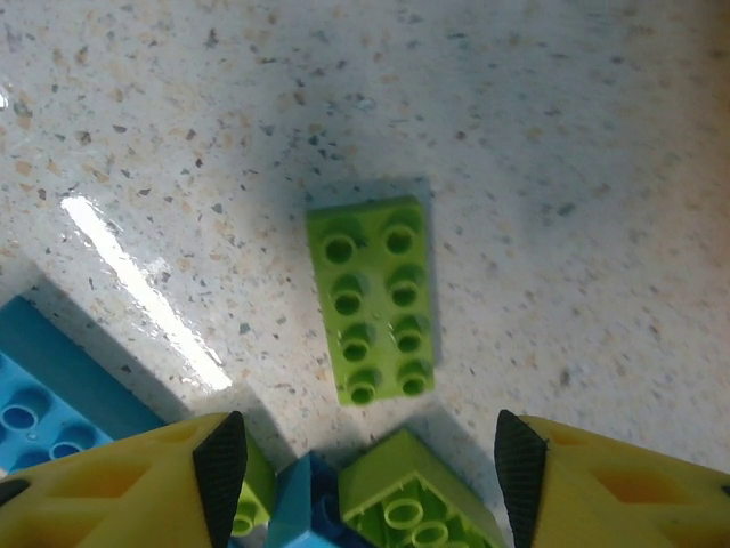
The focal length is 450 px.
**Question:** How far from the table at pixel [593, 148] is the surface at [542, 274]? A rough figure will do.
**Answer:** approximately 40 mm

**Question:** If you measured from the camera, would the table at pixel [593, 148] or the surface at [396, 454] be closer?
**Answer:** the table at pixel [593, 148]

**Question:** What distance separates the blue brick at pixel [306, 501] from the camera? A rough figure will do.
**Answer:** approximately 144 mm

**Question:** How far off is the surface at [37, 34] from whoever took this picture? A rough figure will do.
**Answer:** approximately 101 mm

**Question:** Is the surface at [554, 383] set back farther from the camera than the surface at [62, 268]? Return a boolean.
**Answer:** true

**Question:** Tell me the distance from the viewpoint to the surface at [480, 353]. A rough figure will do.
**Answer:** approximately 152 mm

